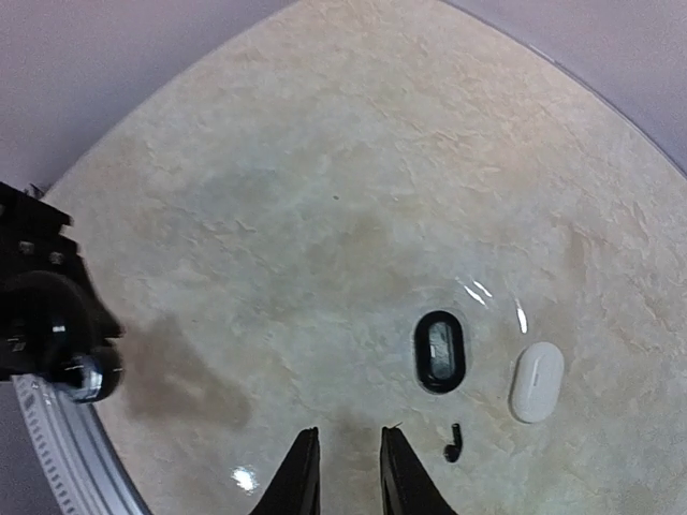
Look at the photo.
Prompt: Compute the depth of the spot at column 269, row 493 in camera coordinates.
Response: roughly 6.2 cm

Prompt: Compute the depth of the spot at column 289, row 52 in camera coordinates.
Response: roughly 45.8 cm

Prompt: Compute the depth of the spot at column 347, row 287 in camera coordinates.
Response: roughly 32.7 cm

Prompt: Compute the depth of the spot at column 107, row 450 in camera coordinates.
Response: roughly 29.7 cm

